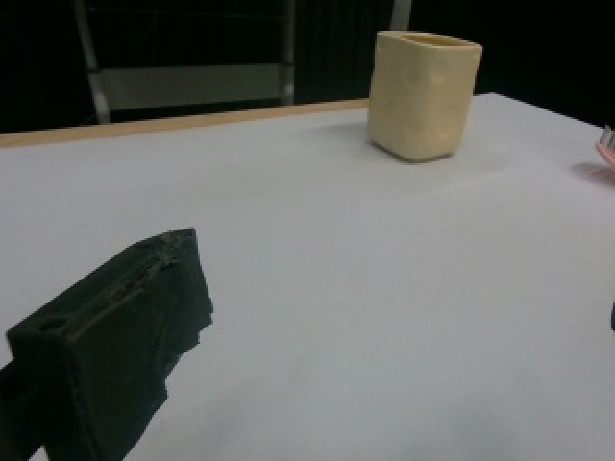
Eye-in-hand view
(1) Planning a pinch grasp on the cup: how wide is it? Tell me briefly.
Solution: Best guess: 97 mm.
